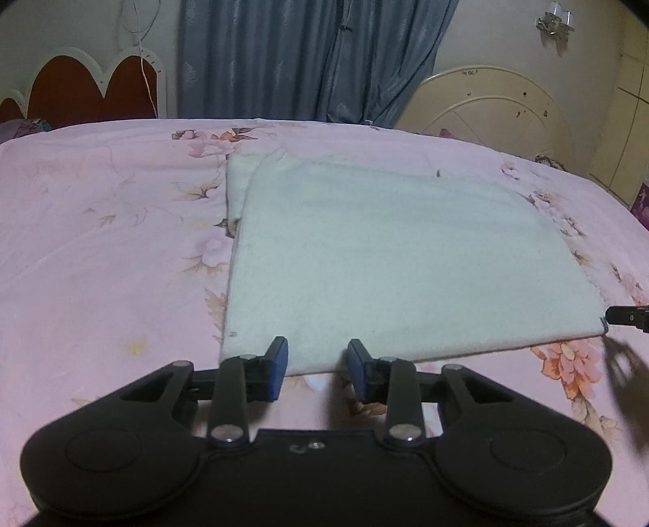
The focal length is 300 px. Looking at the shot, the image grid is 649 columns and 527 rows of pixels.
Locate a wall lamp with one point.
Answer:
[555,20]

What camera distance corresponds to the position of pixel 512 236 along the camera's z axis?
10.94 inches

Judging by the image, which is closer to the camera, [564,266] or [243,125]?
[564,266]

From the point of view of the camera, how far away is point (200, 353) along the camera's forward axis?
16.0cm

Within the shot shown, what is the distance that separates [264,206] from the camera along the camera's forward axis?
238 mm

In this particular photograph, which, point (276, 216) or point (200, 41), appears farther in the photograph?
point (200, 41)

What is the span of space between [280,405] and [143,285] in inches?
5.10

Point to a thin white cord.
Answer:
(146, 81)

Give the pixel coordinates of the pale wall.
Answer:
(506, 36)

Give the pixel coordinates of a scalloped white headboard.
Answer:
(81, 84)

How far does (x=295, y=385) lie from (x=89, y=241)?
0.727 feet

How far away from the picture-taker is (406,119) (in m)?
1.483

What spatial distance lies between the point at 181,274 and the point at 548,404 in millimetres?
279

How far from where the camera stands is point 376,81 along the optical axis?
131.0cm

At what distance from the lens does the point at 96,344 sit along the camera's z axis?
150mm

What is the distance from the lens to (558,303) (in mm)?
205

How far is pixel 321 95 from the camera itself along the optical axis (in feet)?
4.368

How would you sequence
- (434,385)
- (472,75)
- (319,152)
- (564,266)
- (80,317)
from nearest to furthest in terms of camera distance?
(434,385) < (80,317) < (564,266) < (319,152) < (472,75)

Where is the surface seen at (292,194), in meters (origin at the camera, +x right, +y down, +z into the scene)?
(-0.022, -0.072, 0.256)

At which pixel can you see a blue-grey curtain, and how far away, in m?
[300, 61], 1.197 m

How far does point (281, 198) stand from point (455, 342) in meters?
0.177

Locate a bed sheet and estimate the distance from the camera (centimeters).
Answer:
[101, 226], 22.7 centimeters

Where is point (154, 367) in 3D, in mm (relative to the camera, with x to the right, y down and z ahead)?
(-93, 52, 148)
